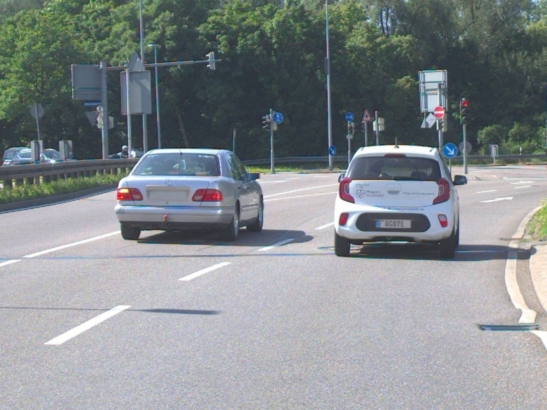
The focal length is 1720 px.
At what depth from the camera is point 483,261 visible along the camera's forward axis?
22093mm

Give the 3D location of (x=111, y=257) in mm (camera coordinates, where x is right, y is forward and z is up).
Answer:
(-2061, 22028, -667)

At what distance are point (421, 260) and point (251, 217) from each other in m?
4.72

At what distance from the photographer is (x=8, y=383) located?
35.1ft

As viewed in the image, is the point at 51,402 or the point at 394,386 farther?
the point at 394,386

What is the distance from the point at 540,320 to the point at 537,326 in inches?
9.8

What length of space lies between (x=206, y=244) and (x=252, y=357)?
12.6 meters

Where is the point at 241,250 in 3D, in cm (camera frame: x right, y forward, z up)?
(-43, 2369, -62)

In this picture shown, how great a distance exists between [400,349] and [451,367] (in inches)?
33.8

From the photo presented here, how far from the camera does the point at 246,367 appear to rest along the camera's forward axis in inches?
454

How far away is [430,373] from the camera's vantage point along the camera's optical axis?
1138 cm

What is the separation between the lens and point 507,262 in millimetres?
21794

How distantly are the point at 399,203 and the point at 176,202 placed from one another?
4180 mm

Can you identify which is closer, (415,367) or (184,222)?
(415,367)

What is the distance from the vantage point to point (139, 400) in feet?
33.0

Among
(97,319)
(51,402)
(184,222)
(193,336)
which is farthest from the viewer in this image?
(184,222)

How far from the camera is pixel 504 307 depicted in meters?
15.9

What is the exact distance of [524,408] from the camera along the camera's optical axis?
10.1 metres

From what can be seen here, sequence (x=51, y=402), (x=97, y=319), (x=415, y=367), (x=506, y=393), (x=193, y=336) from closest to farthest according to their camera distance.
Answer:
(x=51, y=402) < (x=506, y=393) < (x=415, y=367) < (x=193, y=336) < (x=97, y=319)

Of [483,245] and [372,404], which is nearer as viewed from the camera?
[372,404]

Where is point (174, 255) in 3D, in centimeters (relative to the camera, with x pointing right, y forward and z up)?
(-128, 2239, -66)

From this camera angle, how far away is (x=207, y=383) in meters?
10.9

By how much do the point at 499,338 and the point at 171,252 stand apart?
10.2 m
